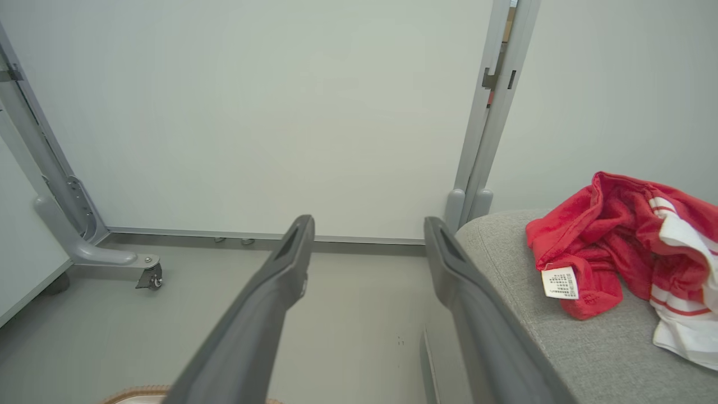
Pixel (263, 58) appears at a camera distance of 539 mm.
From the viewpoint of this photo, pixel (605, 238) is 279 mm away.
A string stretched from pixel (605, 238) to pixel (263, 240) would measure 822 mm.
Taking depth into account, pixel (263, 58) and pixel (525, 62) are 515 mm apart.
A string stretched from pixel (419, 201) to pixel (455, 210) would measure 95 mm.
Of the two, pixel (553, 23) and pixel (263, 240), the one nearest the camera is pixel (553, 23).
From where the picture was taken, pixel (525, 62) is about 528 mm away.
